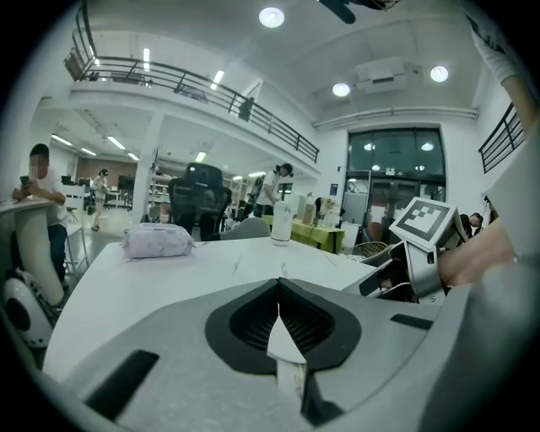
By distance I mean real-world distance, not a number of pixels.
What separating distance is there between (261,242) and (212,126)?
2956mm

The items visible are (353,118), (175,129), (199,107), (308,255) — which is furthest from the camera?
(353,118)

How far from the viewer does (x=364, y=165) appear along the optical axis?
408.4 centimetres

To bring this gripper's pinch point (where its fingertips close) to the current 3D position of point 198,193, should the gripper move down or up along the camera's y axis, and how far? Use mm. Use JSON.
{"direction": "up", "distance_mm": 237}

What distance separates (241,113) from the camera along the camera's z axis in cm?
283.4

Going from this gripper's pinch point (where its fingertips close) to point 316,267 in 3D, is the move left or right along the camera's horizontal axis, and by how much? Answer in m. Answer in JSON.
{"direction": "right", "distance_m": 0.124}

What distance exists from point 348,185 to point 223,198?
4968 mm

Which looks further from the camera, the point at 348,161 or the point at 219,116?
the point at 348,161

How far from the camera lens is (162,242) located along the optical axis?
0.236 m

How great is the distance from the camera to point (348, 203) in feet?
14.758

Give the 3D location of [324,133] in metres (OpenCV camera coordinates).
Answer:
(2.308, -3.771, 4.990)

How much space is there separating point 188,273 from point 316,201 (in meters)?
5.114

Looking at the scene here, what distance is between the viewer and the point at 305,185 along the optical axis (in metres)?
5.682

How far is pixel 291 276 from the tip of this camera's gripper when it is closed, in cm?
20.7

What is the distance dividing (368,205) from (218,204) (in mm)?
4857

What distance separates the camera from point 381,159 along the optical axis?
3604 mm

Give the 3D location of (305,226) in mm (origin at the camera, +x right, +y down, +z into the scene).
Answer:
(397, 124, 1543)

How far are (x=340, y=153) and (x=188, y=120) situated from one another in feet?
16.983

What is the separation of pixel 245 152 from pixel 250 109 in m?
1.262

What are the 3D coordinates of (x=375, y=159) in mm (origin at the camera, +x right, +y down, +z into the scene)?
(3791, -2137, 3754)

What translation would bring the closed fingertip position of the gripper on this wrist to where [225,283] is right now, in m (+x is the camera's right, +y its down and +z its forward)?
(-0.100, 0.077, 0.111)

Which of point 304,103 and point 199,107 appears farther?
point 304,103

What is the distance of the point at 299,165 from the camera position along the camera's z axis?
4326 millimetres

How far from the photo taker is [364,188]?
13.327 ft

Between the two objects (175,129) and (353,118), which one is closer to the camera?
(175,129)

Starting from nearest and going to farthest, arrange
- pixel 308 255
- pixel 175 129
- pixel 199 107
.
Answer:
pixel 308 255, pixel 199 107, pixel 175 129

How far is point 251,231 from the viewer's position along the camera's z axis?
1119mm
